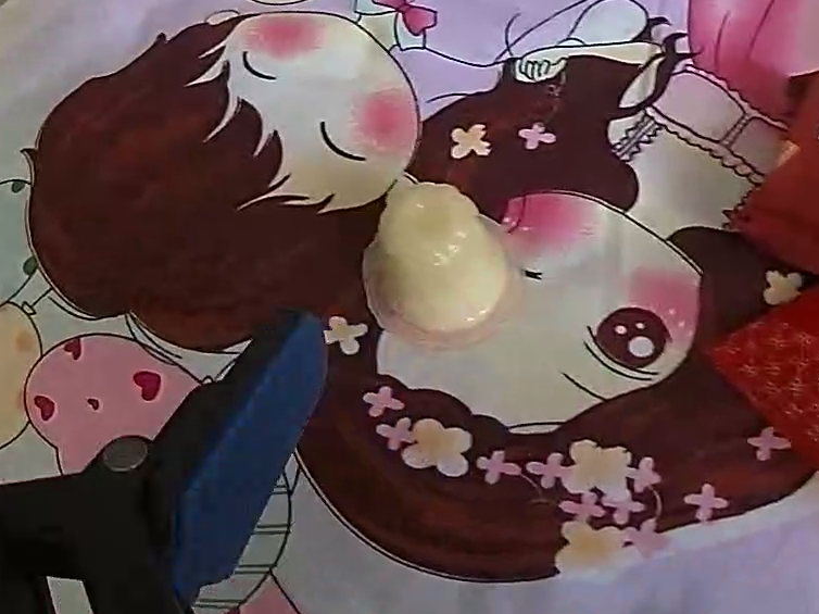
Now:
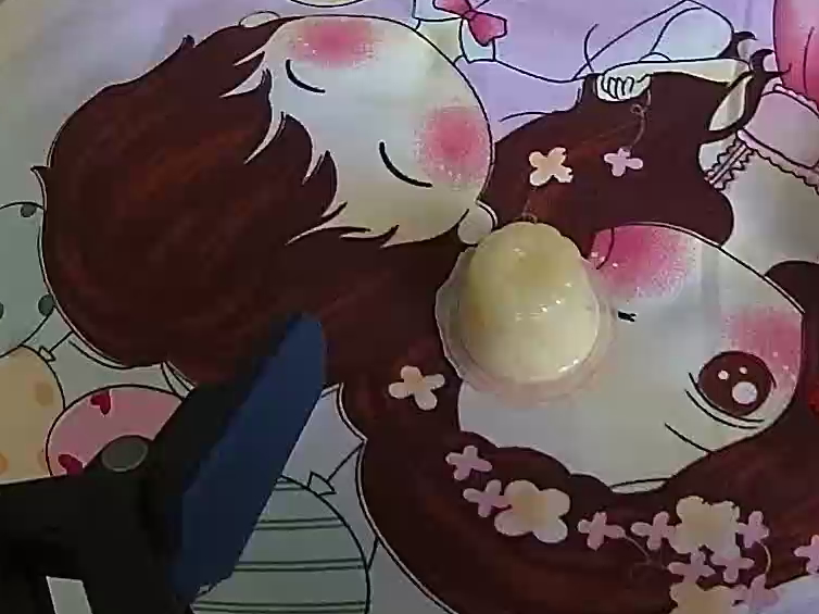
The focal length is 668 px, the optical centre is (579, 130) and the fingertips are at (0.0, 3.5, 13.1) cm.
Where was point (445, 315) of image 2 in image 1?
[370, 271]
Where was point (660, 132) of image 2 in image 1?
[573, 109]
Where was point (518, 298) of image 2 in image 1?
[419, 248]
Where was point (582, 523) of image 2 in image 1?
[481, 459]
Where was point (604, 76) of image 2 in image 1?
[522, 60]
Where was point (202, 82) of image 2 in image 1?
[171, 72]
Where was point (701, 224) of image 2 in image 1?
[607, 192]
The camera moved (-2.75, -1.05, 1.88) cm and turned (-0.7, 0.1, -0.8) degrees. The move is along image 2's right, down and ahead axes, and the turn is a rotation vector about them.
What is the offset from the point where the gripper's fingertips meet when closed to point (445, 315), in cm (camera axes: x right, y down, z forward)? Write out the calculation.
Match in image 1: (370, 271)
Lens distortion: too large to triangulate
Depth by eye ≈ 17.2 cm
Right of the camera ≈ -3.6 cm
Down from the camera ≈ 5.0 cm
From the fingertips = (right, down, depth) − fingertips = (-3.6, 5.0, 17.2) − (0.0, 3.5, 13.1) = (-3.6, 1.5, 4.1) cm
Between the fingers? no
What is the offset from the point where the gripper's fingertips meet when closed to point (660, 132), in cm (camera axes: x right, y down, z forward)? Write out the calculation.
Match in image 1: (573, 109)
Lens distortion: small
With the camera's turn undone = (573, 109) rotated by (0.7, -0.1, 0.8) degrees = (572, 101)
Parallax in x = 572 − 660 = -88 px
Pixels from centre = 572 − 579 = -7 px
Depth = (focal length × move right − pixels from centre × move ahead) ÷ parallax = (668 × (-2.75) − (-7) × 1.88) ÷ (-88) = (-1837 − (-13.16)) ÷ (-88) = -1823.84 ÷ (-88) = 20.7 cm
Right of the camera = (x − centre x) × depth ÷ focal length = (660 − 579) × 20.7 ÷ 668 = 2.5 cm
Down from the camera = (y − centre y) × depth ÷ focal length = (132 − 130) × 20.7 ÷ 668 = 0.1 cm
From the fingertips = (right, down, depth) − fingertips = (2.5, 0.1, 20.7) − (0.0, 3.5, 13.1) = (2.5, -3.4, 7.6) cm
Between the fingers? no
